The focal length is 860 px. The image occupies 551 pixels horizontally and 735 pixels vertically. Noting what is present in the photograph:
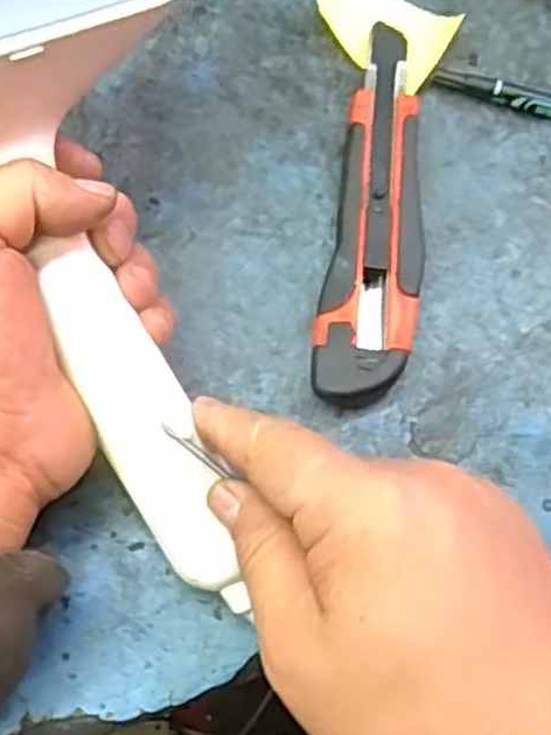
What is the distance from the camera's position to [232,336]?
0.357 metres

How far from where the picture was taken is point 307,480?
0.800 feet

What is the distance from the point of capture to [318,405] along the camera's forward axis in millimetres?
346

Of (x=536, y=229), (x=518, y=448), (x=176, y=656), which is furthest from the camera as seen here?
(x=536, y=229)

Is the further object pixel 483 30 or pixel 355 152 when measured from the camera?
pixel 483 30

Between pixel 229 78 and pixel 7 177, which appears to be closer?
pixel 7 177

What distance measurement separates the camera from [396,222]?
35.9 cm

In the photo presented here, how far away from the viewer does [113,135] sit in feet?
1.268

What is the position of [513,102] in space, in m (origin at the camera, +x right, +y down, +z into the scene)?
(0.105, -0.118, 0.392)

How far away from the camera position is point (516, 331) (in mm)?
361

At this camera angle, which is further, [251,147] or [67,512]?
[251,147]

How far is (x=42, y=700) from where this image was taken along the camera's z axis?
0.302m

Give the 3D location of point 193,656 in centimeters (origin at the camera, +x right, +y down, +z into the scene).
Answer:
(-3.0, 10.5, 31.0)

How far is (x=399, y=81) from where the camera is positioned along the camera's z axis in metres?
0.391

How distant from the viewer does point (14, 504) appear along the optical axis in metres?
0.271

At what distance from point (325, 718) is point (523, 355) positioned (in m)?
0.183

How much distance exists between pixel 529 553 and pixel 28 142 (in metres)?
0.210

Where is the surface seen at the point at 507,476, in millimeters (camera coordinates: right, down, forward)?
(88, 42, 337)

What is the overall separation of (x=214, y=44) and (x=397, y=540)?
0.272 metres

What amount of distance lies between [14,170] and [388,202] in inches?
6.49

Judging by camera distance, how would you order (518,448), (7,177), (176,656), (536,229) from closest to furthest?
1. (7,177)
2. (176,656)
3. (518,448)
4. (536,229)

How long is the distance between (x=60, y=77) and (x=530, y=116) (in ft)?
0.706
